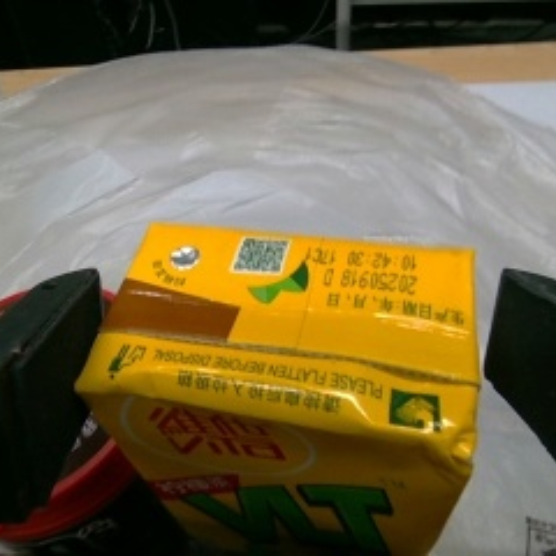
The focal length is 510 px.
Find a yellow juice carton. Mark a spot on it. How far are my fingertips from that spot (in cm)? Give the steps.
Where the fingertips would meet: at (291, 307), depth: about 11.2 cm
Yellow juice carton: at (283, 383), depth: about 7.0 cm
Forward = object depth - fingertip depth = 7.0 - 11.2 = -4.2 cm
Right of the fingertips: about -0.4 cm
Down from the fingertips: about 0.8 cm
Total distance = sqrt(forward^2 + right^2 + down^2) = sqrt((-4.2)^2 + (-0.4)^2 + 0.8^2) = 4.3 cm
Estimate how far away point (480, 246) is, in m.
0.15
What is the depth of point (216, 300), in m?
0.09
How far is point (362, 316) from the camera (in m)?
0.08
